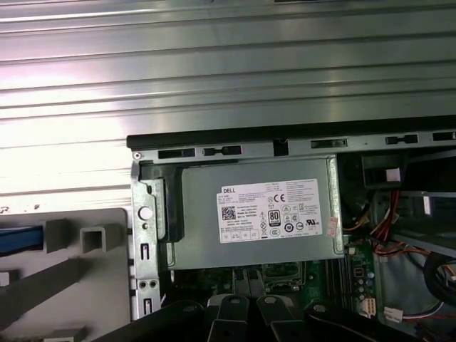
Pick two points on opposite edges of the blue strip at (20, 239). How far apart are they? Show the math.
Physical size: about 2.5 cm
Endpoints: (20, 228), (22, 251)
Size in the image = sqrt((22 - 20)^2 + (251 - 228)^2) = 23 px
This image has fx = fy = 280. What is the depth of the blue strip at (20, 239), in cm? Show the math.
Depth = focal length * physical size / size in the image = 280 * 2.5 / 23 = 30.4 cm
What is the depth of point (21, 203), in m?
0.372
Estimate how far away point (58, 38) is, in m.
0.384
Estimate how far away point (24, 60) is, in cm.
38.2
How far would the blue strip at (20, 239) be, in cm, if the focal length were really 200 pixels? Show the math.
Depth = focal length * physical size / size in the image = 200 * 2.5 / 23 = 21.7 cm
